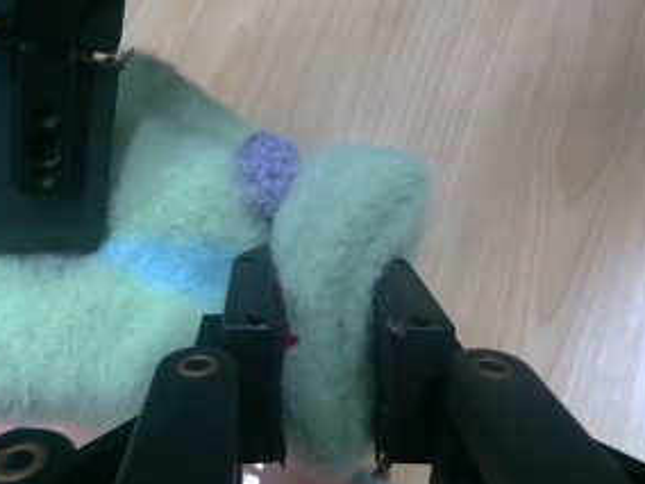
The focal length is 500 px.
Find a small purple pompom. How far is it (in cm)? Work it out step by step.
Position in the image: (269, 157)
Edge pixels: (236, 159), (289, 186)
Size in the image = sqrt((289 - 236)^2 + (186 - 159)^2) = 59 px
Physical size: about 1.2 cm
Distance = focal length * physical size / size in the image = 500 * 1.2 / 59 = 10.2 cm
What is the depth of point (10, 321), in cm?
10.2
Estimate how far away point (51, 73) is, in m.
0.078
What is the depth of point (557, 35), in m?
0.257
